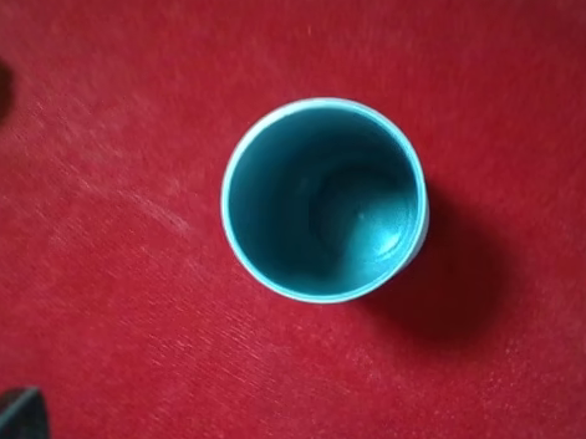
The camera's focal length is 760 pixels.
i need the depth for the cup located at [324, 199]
roughly 367 mm
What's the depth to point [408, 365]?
roughly 355 mm
